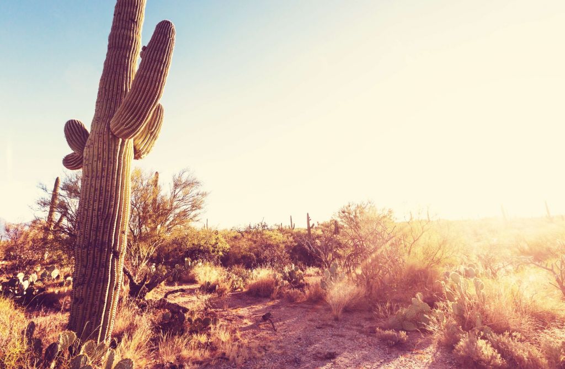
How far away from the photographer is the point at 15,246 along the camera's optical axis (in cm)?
1049

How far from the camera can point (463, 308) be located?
15.4 ft

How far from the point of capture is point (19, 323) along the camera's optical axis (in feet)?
13.1

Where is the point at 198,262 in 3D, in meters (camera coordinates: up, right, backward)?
(-3.34, -3.59, -11.28)

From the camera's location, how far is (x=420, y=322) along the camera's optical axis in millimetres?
5129

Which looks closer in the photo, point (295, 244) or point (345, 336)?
point (345, 336)

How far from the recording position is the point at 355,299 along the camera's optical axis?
661 cm

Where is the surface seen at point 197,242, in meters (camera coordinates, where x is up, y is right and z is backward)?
(-2.83, -4.10, -12.80)

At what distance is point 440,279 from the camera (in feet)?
24.3

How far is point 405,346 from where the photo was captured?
441cm

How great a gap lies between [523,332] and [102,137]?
6982 millimetres

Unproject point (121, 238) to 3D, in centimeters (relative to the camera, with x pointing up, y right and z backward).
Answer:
(-78, -235, -385)

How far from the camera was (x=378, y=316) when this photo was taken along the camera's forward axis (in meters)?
5.91

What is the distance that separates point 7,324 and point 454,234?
38.9ft

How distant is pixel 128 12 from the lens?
4.49 meters

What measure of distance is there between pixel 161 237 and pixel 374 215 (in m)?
8.07

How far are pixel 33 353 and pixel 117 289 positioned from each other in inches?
39.7

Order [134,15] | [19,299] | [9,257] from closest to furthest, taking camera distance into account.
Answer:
[134,15] < [19,299] < [9,257]

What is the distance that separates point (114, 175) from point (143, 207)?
6.90m

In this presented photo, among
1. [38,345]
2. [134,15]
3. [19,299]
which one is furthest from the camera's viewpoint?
[19,299]

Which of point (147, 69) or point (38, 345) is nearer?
point (38, 345)

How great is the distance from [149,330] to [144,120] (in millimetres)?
3592
